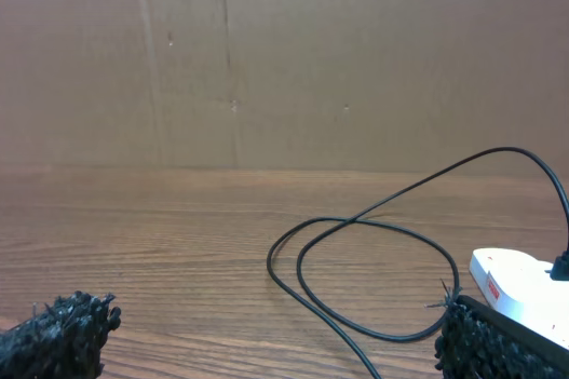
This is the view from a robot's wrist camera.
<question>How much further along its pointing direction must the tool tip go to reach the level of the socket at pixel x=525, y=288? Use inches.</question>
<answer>5.8 in.</answer>
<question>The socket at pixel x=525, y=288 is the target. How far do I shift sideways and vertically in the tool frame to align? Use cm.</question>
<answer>Right: 19.6 cm, down: 12.0 cm.</answer>
